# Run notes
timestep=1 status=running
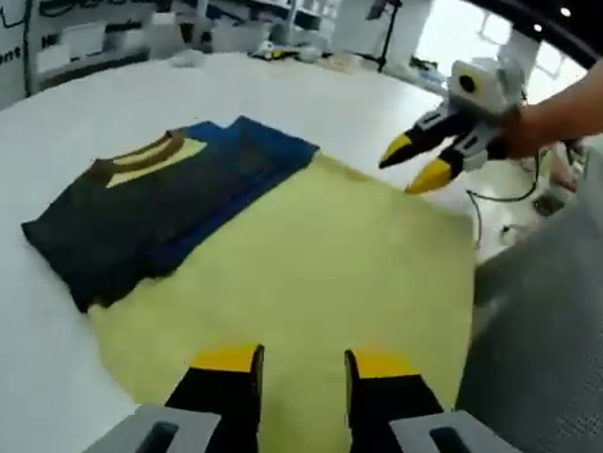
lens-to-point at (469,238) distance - 315 mm.
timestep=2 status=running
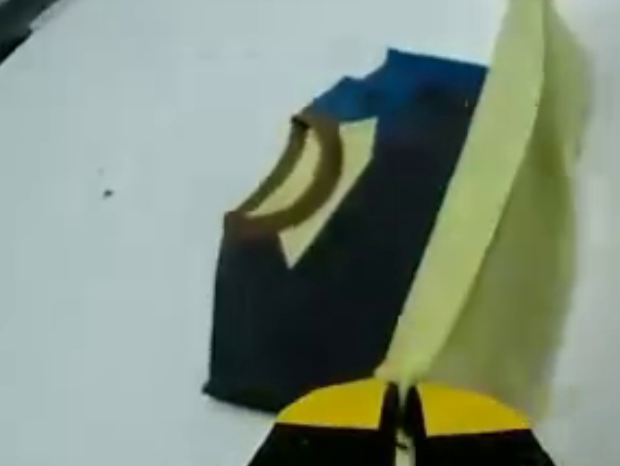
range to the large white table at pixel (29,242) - 418 mm.
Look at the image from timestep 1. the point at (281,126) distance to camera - 467 mm.
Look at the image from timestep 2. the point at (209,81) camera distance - 502 mm.
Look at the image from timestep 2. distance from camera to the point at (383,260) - 319 mm.
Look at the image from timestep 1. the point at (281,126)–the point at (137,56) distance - 2113 mm.
